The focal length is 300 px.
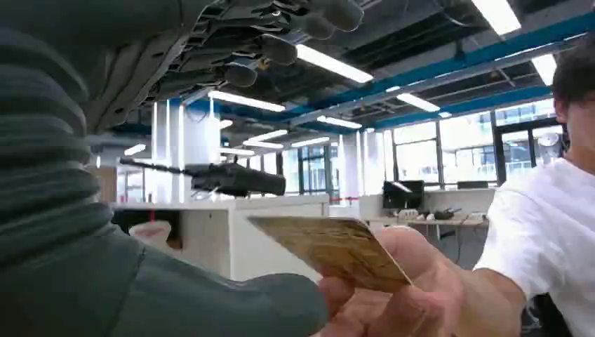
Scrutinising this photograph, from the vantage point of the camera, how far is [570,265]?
0.497 meters

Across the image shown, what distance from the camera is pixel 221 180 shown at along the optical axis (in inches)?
20.86

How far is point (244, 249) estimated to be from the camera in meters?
0.433

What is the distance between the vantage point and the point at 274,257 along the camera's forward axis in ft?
1.495

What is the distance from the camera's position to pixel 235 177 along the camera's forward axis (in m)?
0.522

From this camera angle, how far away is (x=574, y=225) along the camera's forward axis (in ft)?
1.651
